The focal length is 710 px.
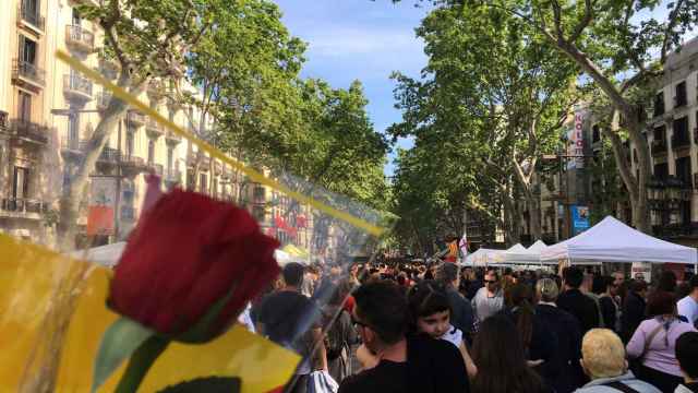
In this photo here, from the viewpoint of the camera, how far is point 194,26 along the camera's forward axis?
1927cm

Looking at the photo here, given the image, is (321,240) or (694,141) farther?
(694,141)

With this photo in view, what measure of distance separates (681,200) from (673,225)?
6.81 feet

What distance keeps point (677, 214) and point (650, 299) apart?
113 ft

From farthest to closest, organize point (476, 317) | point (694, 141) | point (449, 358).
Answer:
point (694, 141)
point (476, 317)
point (449, 358)

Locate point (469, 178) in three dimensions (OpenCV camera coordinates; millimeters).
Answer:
(6154, -919, 36094)

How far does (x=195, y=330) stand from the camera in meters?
0.76

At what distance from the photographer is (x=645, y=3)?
1559cm

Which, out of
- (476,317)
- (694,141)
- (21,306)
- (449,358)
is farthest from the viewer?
(694,141)

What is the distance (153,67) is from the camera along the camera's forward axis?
16516 mm

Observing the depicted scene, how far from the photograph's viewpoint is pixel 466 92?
2700cm

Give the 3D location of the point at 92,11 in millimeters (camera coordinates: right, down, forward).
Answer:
(-5592, -4025, 15391)

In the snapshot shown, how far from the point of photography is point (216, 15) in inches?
792

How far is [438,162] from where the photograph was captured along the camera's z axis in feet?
103

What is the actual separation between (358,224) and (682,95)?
4062 cm

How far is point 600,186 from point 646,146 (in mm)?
29771

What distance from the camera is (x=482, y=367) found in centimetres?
351

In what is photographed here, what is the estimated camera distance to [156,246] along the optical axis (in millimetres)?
753

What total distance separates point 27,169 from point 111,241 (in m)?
0.18

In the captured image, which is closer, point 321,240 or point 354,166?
point 321,240

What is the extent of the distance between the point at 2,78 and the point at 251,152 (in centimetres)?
2775

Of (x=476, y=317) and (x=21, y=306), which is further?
(x=476, y=317)

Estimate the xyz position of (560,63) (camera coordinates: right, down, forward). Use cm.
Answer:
(734, -461, 2459)
